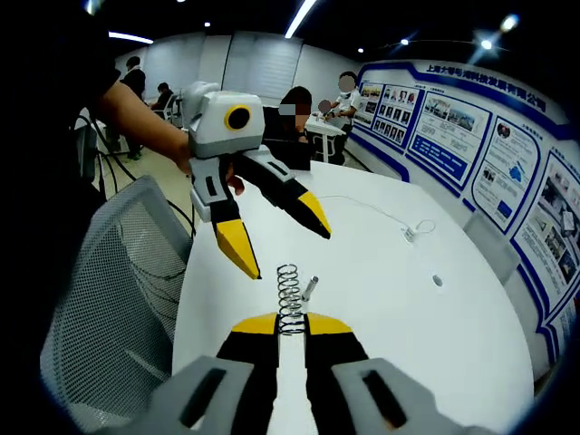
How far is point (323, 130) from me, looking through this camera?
80.0 inches
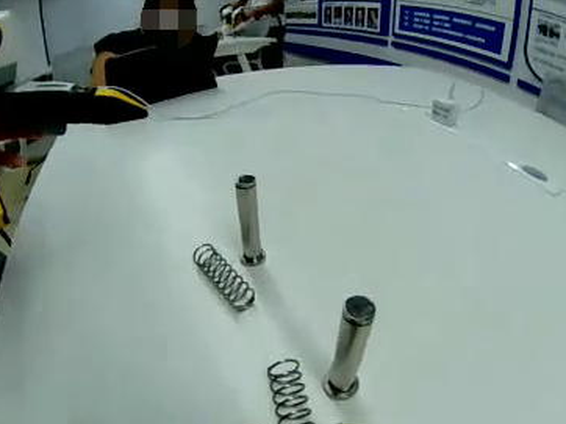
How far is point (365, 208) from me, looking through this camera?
10.2 inches
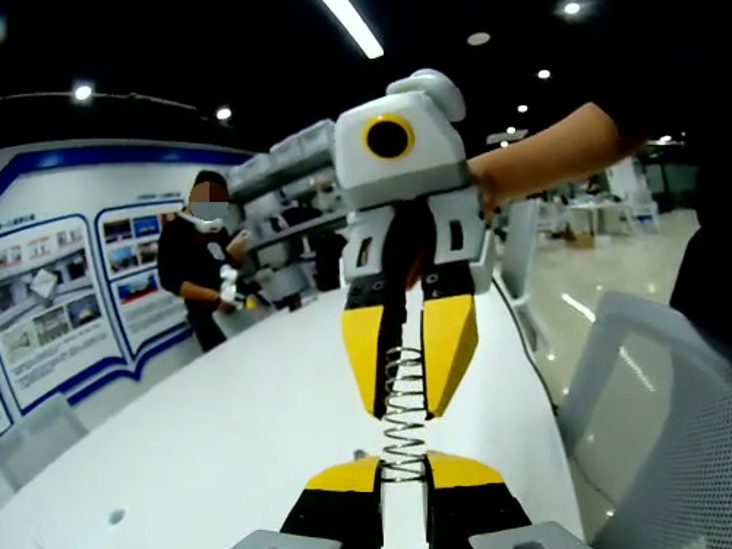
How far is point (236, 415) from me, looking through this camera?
21.4 inches
